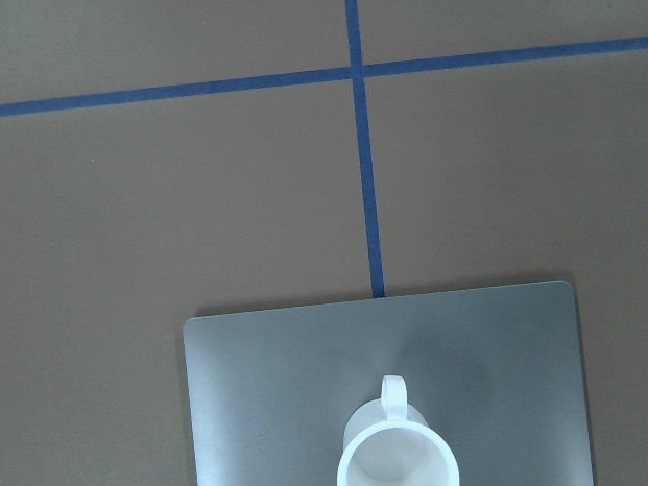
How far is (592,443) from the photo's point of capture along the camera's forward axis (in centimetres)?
39.4

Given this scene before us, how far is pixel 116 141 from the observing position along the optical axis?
0.406 meters

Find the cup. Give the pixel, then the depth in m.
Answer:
(398, 458), 0.375 m

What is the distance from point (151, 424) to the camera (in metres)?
0.403

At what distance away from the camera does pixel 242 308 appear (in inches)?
15.84

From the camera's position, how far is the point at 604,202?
1.295 feet

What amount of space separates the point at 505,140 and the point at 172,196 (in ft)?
0.915

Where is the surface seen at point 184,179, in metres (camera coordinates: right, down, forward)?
(-0.117, -0.053, 0.404)

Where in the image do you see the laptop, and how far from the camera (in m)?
(270, 386), 0.396 m

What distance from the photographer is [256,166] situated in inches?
15.86

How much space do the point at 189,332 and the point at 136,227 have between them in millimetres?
98

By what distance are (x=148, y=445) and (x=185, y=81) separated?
1.003 ft

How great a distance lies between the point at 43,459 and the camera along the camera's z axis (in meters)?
0.405

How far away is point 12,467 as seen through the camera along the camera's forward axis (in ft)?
1.332

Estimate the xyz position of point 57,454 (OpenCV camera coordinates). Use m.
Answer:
(-0.224, 0.178, 0.405)

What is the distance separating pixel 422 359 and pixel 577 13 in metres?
0.311
